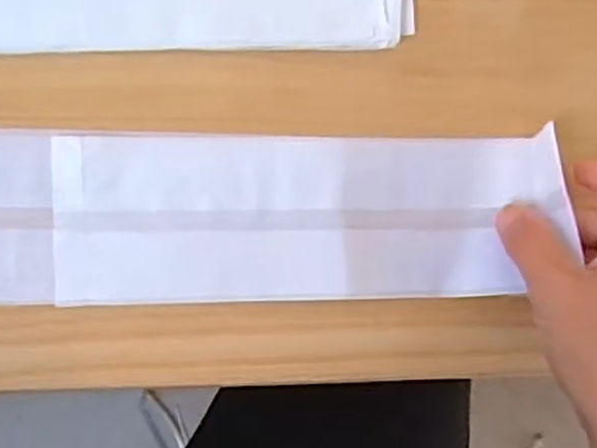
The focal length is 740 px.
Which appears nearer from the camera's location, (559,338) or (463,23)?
(559,338)

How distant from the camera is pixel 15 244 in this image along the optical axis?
0.997ft

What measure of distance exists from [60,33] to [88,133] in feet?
0.15

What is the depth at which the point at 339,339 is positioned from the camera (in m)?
0.36

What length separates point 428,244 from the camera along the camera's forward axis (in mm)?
370

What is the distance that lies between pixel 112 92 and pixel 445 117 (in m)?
0.16

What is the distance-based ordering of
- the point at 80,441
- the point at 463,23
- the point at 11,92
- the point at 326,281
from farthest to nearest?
1. the point at 80,441
2. the point at 463,23
3. the point at 326,281
4. the point at 11,92

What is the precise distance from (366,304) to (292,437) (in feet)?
0.28

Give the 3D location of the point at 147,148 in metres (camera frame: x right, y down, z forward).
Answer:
(-0.068, -0.034, 0.325)

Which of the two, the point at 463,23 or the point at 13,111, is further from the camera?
the point at 463,23

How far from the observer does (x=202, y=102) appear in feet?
1.10

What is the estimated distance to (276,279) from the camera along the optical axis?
0.34 m

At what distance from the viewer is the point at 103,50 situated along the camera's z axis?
12.64 inches

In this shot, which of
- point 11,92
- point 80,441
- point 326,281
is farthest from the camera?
point 80,441

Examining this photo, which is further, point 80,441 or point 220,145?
point 80,441

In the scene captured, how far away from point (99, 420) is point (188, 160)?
0.56 metres

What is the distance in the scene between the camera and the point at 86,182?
31.5cm

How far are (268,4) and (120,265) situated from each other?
0.14 m

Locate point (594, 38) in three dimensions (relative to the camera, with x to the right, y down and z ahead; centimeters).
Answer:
(14.6, -9.5, 41.0)

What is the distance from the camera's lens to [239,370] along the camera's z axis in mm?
340

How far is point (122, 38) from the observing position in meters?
0.32

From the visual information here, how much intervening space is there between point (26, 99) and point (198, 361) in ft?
0.46

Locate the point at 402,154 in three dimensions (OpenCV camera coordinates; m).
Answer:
(0.047, -0.034, 0.369)
